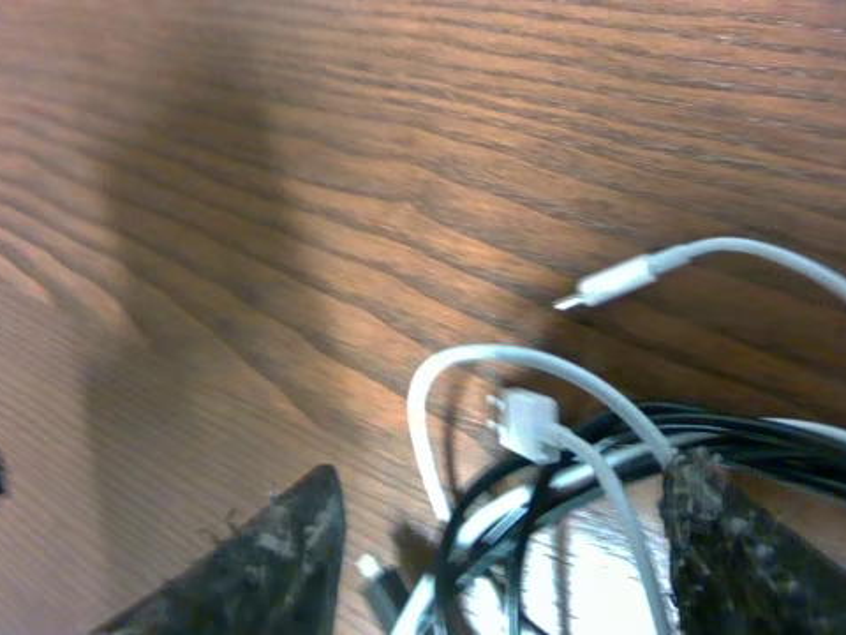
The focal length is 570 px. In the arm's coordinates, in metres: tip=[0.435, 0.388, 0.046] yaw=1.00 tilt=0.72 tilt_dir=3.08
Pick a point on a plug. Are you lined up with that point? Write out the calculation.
Plug: pixel (524, 408)
Spot straight below the gripper: (565, 494)
Gap right in the image ≈ -0.011 m
Gap up in the image ≈ 0.020 m
Image right, in the arm's axes = (cos(yaw), sin(yaw)) = (cos(1.00), sin(1.00)) = (0.540, 0.841)
Image up, in the arm's axes = (-sin(yaw), cos(yaw)) = (-0.841, 0.540)
Move = gap right × image right + gap up × image up = -0.011 × (0.540, 0.841) + 0.020 × (-0.841, 0.540) = (-0.023, 0.002) m
Goal = tip + move = (0.435, 0.388) + (-0.023, 0.002) = (0.412, 0.390) m
Distance to move = √((-0.023)² + 0.002²) = 0.023 m
Lined up (within 0.02 m)? 0.023 ≥ 0.02, so no
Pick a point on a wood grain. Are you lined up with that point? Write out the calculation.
Wood grain: pixel (277, 193)
Spot straight below the gripper: (565, 494)
Gap right in the image ≈ -0.094 m
Gap up in the image ≈ 0.089 m
Image right, in the arm's axes = (cos(yaw), sin(yaw)) = (cos(1.00), sin(1.00)) = (0.540, 0.841)
Image up, in the arm's axes = (-sin(yaw), cos(yaw)) = (-0.841, 0.540)
Move = gap right × image right + gap up × image up = -0.094 × (0.540, 0.841) + 0.089 × (-0.841, 0.540) = (-0.126, -0.031) m
Goal = tip + move = (0.435, 0.388) + (-0.126, -0.031) = (0.309, 0.357) m
Distance to move = √((-0.126)² + (-0.031)²) = 0.130 m
Lined up (within 0.02 m)? 0.130 ≥ 0.02, so no
